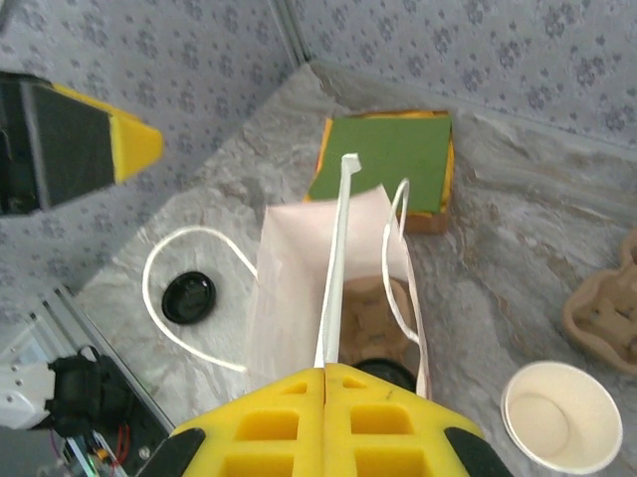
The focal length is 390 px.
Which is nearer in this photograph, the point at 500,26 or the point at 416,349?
the point at 416,349

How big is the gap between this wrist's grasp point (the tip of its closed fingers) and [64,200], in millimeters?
169

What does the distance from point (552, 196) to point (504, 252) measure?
12.0cm

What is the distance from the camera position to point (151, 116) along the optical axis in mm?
749

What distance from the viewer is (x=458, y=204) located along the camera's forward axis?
60.8 cm

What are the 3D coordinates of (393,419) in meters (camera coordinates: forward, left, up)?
(0.072, -0.014, -0.034)

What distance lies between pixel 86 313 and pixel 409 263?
649 mm

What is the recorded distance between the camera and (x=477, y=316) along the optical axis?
1.692 feet

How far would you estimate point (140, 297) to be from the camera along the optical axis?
2.263ft

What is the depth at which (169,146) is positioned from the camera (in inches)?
31.77

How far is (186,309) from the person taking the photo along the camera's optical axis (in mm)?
634

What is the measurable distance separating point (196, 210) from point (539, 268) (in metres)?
0.598

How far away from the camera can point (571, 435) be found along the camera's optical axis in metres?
0.401

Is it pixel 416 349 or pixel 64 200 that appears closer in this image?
pixel 64 200

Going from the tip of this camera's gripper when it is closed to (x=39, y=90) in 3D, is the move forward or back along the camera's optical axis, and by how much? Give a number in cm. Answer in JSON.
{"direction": "forward", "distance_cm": 7.9}

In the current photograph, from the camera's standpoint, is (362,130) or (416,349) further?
(362,130)

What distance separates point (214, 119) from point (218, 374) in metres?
0.552

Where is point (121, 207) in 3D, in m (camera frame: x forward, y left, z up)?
(0.789, 0.404, 0.065)

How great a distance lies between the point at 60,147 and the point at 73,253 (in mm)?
682

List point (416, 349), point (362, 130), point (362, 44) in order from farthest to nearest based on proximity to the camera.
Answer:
point (362, 44) > point (362, 130) > point (416, 349)

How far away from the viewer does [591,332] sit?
460mm

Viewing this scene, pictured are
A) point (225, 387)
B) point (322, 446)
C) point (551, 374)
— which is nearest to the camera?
point (322, 446)

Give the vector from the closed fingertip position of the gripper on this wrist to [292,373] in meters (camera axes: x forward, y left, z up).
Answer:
(0.281, 0.028, -0.094)

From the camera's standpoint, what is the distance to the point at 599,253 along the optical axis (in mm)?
511

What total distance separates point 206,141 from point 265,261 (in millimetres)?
608

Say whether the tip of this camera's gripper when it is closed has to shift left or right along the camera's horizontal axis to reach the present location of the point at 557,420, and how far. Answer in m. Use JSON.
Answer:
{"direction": "right", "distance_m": 0.256}

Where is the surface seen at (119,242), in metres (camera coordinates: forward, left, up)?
(0.822, 0.425, -0.009)
